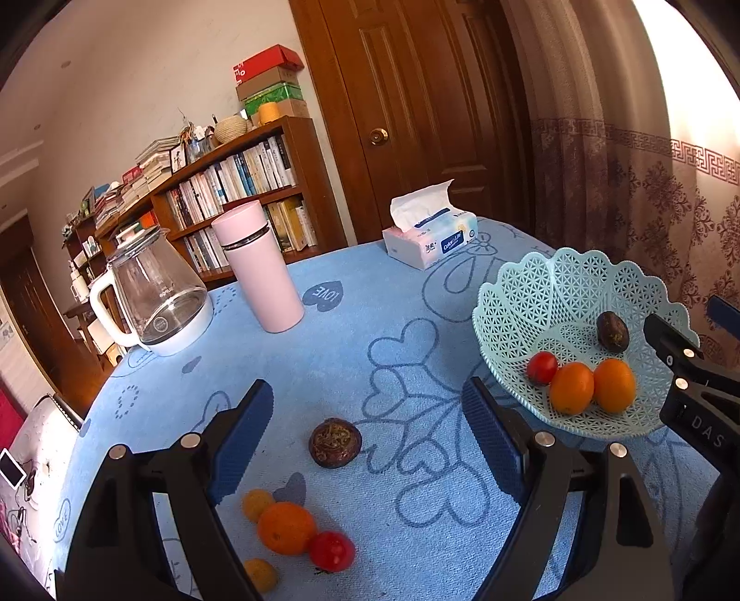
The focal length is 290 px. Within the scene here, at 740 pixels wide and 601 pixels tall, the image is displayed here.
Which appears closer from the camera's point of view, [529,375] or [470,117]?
[529,375]

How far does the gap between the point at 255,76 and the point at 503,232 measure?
3.438 ft

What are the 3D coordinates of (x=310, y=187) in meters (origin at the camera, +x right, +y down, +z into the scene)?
(-0.203, -0.418, 0.942)

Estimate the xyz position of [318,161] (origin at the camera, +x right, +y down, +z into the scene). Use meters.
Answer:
(-0.194, -0.569, 1.016)

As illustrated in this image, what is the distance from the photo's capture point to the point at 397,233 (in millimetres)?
411

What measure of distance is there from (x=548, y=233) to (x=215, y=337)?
100.2 centimetres

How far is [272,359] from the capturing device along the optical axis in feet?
1.025

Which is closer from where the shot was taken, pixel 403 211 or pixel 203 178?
pixel 403 211

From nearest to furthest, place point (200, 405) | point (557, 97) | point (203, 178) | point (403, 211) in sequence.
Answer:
point (200, 405)
point (403, 211)
point (557, 97)
point (203, 178)

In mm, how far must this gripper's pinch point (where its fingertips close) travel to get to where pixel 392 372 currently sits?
131

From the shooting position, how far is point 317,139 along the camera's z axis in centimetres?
101.2

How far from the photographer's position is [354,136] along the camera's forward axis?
39.42 inches

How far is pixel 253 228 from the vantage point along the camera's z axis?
0.290 m

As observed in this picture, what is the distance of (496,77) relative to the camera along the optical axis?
0.755 m

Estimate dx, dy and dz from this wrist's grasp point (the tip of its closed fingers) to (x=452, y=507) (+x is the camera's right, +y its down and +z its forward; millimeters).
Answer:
(55, 97, 13)

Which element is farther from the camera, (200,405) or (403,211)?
(403,211)

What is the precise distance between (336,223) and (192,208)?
0.712 m

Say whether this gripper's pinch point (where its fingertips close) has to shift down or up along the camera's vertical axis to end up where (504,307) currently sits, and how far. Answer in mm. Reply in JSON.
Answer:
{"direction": "up", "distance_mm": 32}

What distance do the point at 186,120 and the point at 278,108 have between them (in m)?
0.562

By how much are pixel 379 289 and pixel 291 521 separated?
0.979 ft

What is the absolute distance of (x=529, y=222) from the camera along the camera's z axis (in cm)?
105.0

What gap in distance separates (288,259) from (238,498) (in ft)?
3.368

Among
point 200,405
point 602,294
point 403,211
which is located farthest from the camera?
point 403,211

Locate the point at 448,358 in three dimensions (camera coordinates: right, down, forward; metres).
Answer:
(0.075, 0.050, 0.253)

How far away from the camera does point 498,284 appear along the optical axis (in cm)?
25.0

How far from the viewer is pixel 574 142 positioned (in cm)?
53.1

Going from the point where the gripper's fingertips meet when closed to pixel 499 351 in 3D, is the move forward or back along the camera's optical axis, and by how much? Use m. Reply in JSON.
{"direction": "forward", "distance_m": 0.084}
